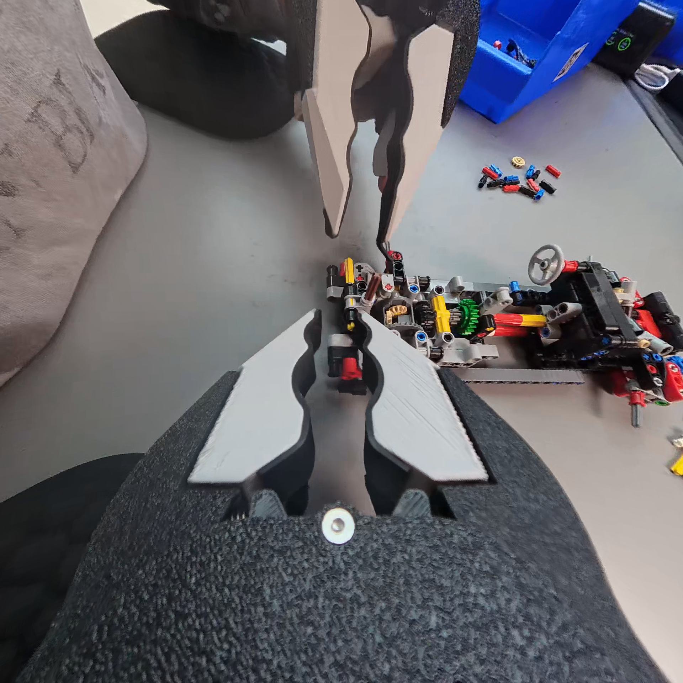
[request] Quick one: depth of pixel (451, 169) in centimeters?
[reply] 27 centimeters or so.
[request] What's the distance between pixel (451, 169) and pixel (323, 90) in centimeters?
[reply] Just about 18 centimeters.
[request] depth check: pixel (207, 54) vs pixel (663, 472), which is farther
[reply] Pixel (207, 54) is the farther one.
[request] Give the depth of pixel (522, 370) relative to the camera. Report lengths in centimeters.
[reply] It's about 17 centimeters away.
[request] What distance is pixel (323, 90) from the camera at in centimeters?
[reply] The depth is 13 centimeters.
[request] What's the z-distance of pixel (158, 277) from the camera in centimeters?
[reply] 19 centimeters or so.
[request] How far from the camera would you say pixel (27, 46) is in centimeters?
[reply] Roughly 14 centimeters.
